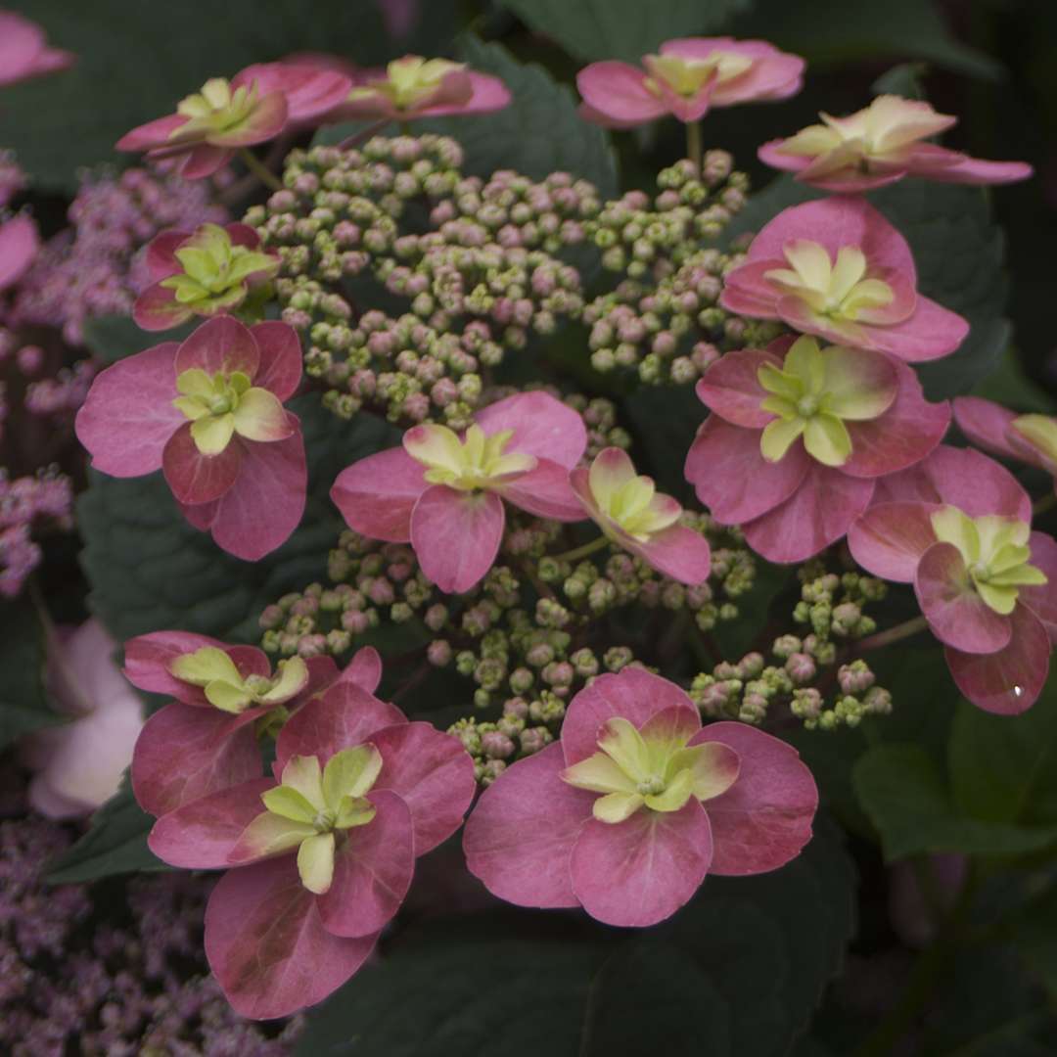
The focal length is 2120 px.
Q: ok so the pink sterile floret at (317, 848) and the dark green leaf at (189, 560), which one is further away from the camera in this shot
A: dark green leaf
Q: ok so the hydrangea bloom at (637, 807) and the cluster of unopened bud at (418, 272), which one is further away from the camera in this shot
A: cluster of unopened bud
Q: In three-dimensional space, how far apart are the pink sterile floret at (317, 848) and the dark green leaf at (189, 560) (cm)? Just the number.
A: 7.7
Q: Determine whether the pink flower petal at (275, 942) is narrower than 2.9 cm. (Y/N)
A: Y
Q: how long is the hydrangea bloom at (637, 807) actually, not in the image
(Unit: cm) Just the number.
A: 4.1
